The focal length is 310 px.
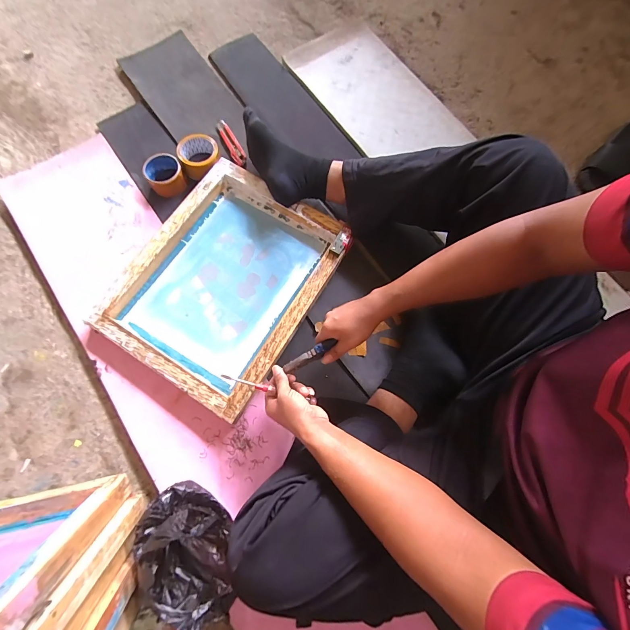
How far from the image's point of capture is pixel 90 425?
1.980ft

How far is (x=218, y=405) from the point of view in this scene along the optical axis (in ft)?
1.88

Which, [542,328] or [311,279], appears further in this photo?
[311,279]

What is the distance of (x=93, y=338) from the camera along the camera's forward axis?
622 millimetres

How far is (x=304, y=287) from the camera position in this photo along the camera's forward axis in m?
0.64

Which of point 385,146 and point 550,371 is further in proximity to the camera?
point 385,146

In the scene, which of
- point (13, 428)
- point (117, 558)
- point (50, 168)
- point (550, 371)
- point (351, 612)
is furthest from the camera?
point (50, 168)

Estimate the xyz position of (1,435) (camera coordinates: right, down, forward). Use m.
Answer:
(-0.605, 0.233, 0.596)

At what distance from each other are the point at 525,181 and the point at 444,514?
0.50 m

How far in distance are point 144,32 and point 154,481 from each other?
1.19m

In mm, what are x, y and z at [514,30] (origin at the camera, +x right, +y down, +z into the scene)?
(601, -853, 928)

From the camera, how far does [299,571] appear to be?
38.6cm

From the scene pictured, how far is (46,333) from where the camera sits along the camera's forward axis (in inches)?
25.57

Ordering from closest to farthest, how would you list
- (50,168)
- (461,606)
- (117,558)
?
1. (461,606)
2. (117,558)
3. (50,168)

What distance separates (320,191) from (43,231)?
0.63 m

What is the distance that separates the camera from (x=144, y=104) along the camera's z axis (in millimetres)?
786

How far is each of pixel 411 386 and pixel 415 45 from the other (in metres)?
0.95

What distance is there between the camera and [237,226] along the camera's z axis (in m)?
0.72

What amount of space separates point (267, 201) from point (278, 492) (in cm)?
58.9

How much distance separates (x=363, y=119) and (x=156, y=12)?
717 millimetres

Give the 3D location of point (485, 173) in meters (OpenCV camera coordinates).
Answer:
(0.292, -0.242, 0.529)

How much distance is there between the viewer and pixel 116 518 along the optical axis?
1.628 ft

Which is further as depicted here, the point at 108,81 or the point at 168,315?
the point at 108,81
